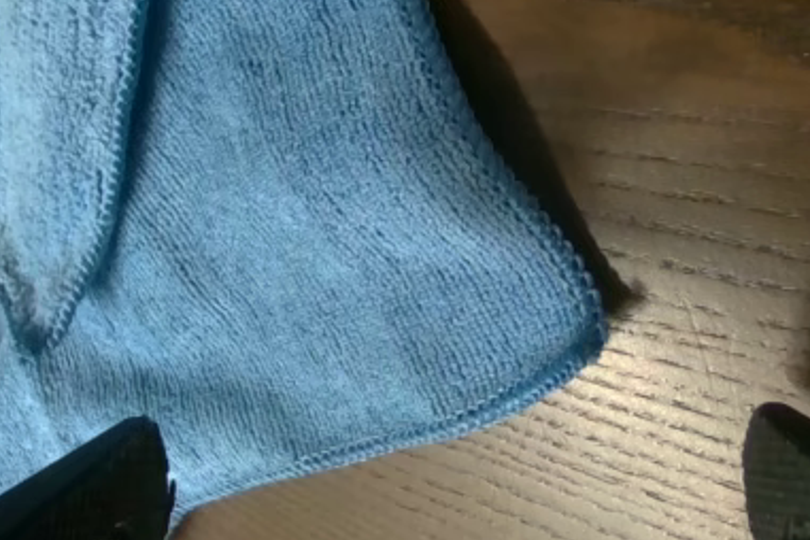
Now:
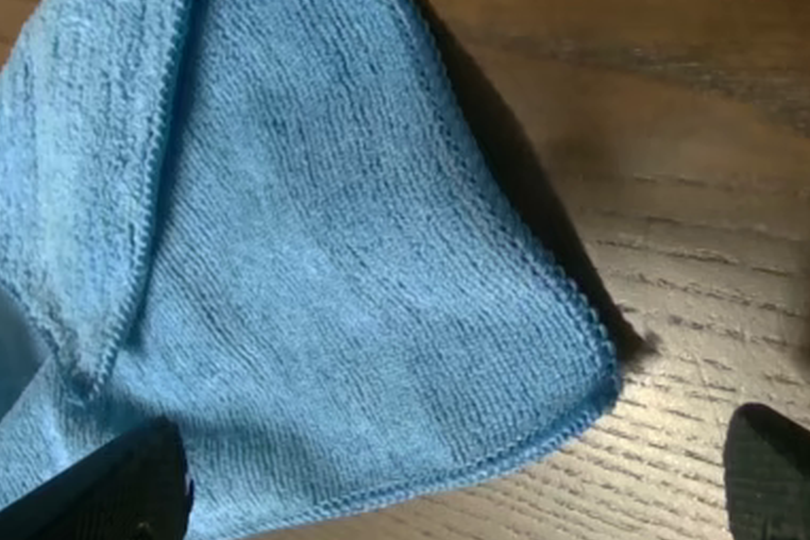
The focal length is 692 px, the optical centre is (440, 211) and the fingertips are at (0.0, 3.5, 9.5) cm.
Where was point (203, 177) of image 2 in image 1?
[175, 123]
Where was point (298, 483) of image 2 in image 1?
[278, 440]
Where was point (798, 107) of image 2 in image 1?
[804, 35]
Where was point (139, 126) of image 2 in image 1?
[108, 66]
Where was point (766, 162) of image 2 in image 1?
[768, 95]
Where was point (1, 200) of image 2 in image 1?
out of view
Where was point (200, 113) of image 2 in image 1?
[173, 55]
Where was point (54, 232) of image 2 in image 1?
[16, 182]
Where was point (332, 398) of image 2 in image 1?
[309, 353]
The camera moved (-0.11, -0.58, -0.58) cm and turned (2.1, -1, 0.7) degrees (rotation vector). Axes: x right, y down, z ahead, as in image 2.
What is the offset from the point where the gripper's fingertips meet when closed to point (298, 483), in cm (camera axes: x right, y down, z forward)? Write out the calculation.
In image 1: (278, 440)
Lens distortion: small
With the camera's turn undone = (278, 440) rotated by (-2.1, 1, -0.7) degrees = (292, 469)
Shift in y = 469 - 483 = -14 px
Pixels from centre = 469 - 211 = 258 px
Depth = (focal length * move down - pixels from centre * move ahead) / shift = (692 * (-0.58) - 258 * (-0.58)) / (-14) = (-401.36 - (-149.64)) / (-14) = -251.72 / (-14) = 18.0 cm
Right of the camera = (x - centre x) * depth / focal length = (298 - 440) * 18.0 / 692 = -3.7 cm
Down from the camera = (y - centre y) * depth / focal length = (483 - 211) * 18.0 / 692 = 7.1 cm
From the fingertips = (right, down, depth) - fingertips = (-3.7, 7.1, 18.0) - (0.0, 3.5, 9.5) = (-3.7, 3.6, 8.5) cm
Would closing now pinch that exact spot? no
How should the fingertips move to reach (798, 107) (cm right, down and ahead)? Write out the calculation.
In image 1: (804, 35)
Lens distortion: small
With the camera's turn undone = (804, 35) rotated by (-2.1, 1, -0.7) degrees = (814, 56)
Shift in y = 56 - 107 = -51 px
Pixels from centre = 56 - 211 = -155 px
Depth = (focal length * move down - pixels from centre * move ahead) / shift = (692 * (-0.58) - (-155) * (-0.58)) / (-51) = (-401.36 - 89.9) / (-51) = -491.26 / (-51) = 9.6 cm
Right of the camera = (x - centre x) * depth / focal length = (798 - 440) * 9.6 / 692 = 5.0 cm
Down from the camera = (y - centre y) * depth / focal length = (107 - 211) * 9.6 / 692 = -1.4 cm
From the fingertips = (right, down, depth) - fingertips = (5.0, -1.4, 9.6) - (0.0, 3.5, 9.5) = (5.0, -4.9, 0.1) cm
Would closing now pinch that exact spot? no
